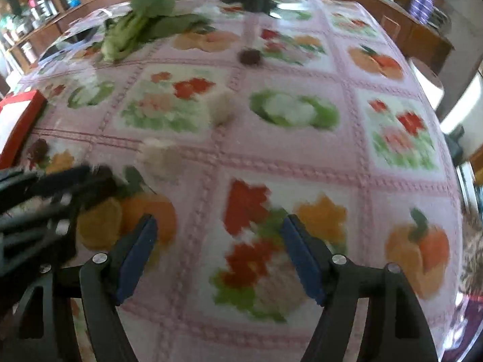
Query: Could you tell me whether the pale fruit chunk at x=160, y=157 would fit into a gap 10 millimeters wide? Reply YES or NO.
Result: NO.
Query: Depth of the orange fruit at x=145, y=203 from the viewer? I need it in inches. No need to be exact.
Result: Roughly 6 inches.
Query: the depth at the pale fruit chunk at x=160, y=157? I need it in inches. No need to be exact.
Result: Roughly 6 inches.
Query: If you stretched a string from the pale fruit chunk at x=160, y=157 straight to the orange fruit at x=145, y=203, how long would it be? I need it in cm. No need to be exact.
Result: Roughly 4 centimeters.
